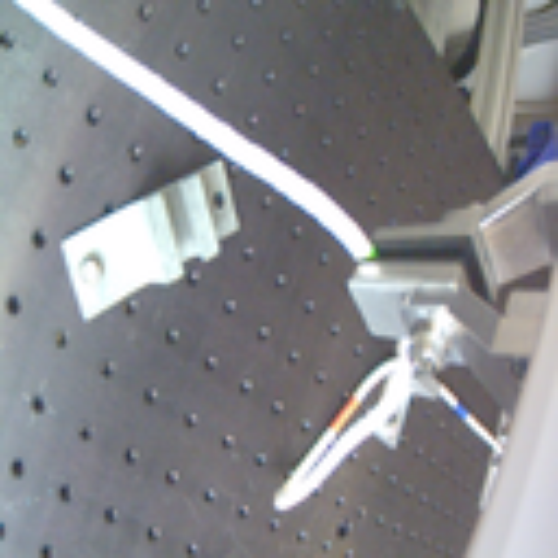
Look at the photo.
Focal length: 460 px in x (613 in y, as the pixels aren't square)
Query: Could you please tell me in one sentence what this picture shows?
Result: A thick white cable runs across a dark perforated surface to a grey metal clamp-like part, with a loose metal bracket lying nearby.
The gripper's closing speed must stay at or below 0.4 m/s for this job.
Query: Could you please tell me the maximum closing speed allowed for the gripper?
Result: 0.4 m/s
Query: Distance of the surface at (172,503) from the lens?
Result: 22.8 cm
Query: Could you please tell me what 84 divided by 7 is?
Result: 84 divided by 7 is 12.
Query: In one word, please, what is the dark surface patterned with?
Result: Holes
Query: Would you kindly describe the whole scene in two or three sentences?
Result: A dark surface covered in rows of small holes fills most of the view, with a pale stepped metal bracket resting on the left. A white cable comes in from the upper left and meets a grey metal assembly on the right, where thinner wires hang out below. A pale, blurry object covers the lower right edge.
